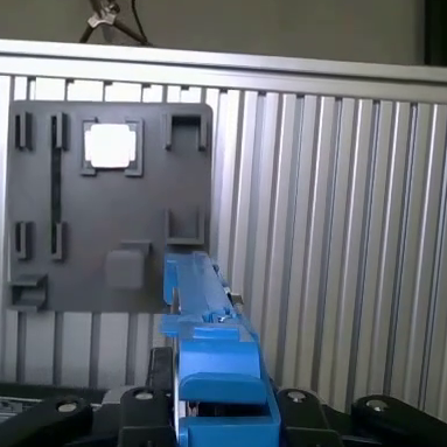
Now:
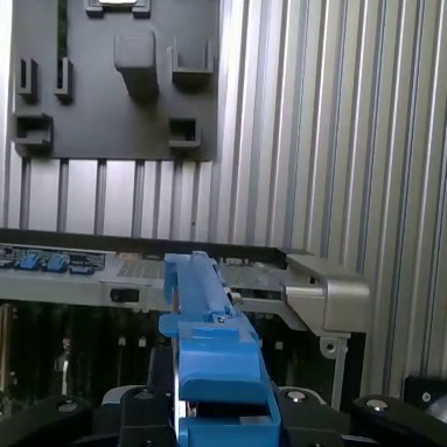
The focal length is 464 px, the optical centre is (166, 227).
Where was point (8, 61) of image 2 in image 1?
[3, 222]
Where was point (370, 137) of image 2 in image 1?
[359, 288]
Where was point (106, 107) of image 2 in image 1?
[100, 264]
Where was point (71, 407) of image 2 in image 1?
on the gripper
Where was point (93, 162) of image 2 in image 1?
[87, 314]
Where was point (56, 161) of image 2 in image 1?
[51, 312]
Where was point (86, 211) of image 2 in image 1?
[82, 362]
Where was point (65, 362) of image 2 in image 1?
out of view
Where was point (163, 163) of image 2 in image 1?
[156, 316]
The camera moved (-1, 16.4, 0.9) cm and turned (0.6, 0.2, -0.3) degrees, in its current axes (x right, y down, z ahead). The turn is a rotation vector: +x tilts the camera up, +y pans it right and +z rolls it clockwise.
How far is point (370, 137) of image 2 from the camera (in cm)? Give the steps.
In image 1: (359, 288)
Lens distortion: small
Corrected for the turn = (359, 288) rotated by (-0.6, -0.2, 0.3) degrees = (357, 294)
Parallax in y = 294 − 137 = 157 px
Pixels from centre = 294 − 227 = 67 px
Depth = (focal length × move down − pixels from centre × move ahead) ÷ parallax = (464 × 16.4 − 67 × 0.9) ÷ 157 = (7609.6 − 60.3) ÷ 157 = 7549.3 ÷ 157 = 48.1 cm
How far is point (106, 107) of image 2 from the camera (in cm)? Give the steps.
In image 1: (100, 264)
Lens distortion: small
Corrected for the turn = (100, 264) rotated by (-0.6, -0.2, 0.3) degrees = (98, 269)
Parallax in y = 269 − 107 = 162 px
Pixels from centre = 269 − 227 = 42 px
Depth = (focal length × move down − pixels from centre × move ahead) ÷ parallax = (464 × 16.4 − 42 × 0.9) ÷ 162 = (7609.6 − 37.8) ÷ 162 = 7571.8 ÷ 162 = 46.7 cm
